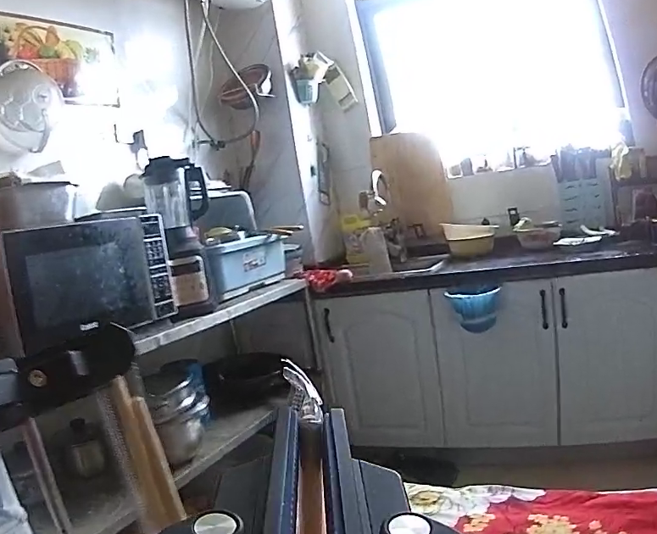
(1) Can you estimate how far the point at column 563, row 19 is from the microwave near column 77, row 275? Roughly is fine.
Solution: 2.1 m.
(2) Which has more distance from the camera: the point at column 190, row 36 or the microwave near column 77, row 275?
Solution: The point at column 190, row 36.
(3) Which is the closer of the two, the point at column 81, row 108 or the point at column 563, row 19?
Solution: The point at column 81, row 108.
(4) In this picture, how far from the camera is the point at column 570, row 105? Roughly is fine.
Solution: 2.0 m.
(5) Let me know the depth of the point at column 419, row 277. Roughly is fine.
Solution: 1.7 m.
